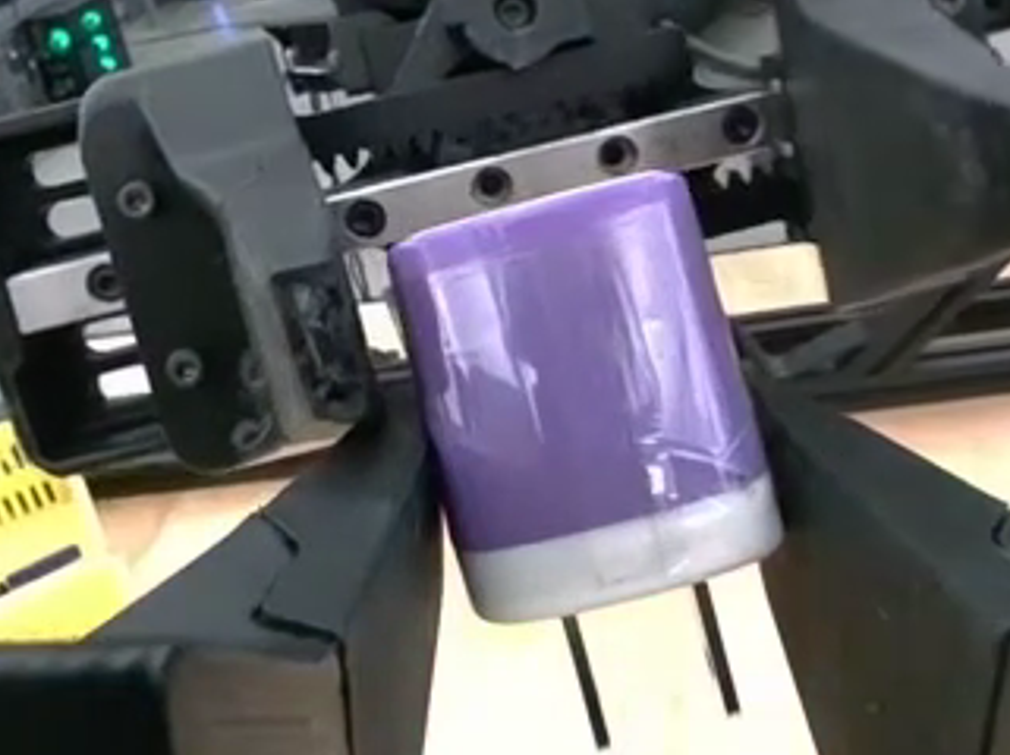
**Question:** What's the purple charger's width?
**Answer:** 28 mm

